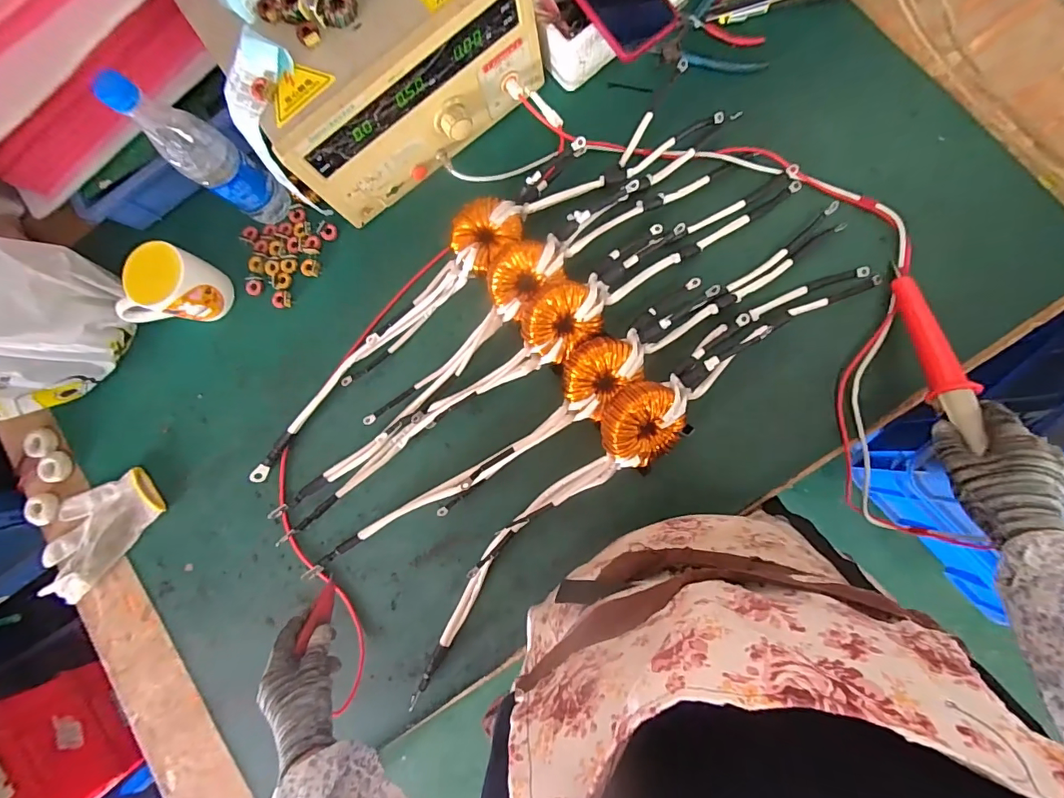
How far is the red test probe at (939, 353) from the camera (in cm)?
47.6
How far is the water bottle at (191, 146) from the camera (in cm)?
54.7
